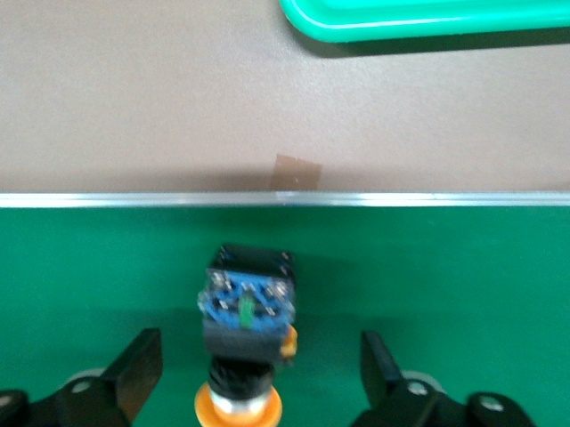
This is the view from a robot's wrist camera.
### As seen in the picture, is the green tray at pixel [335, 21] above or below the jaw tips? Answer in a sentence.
The green tray at pixel [335, 21] appears above the jaw tips in the picture.

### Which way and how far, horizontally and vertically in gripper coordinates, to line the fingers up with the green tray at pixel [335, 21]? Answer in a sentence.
In gripper coordinates, pointing the fingers straight at the green tray at pixel [335, 21] calls for a shift of 35 mm right and 155 mm up.

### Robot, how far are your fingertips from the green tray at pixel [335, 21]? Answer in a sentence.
The straight-line distance between the gripper tips and the green tray at pixel [335, 21] is 161 mm.

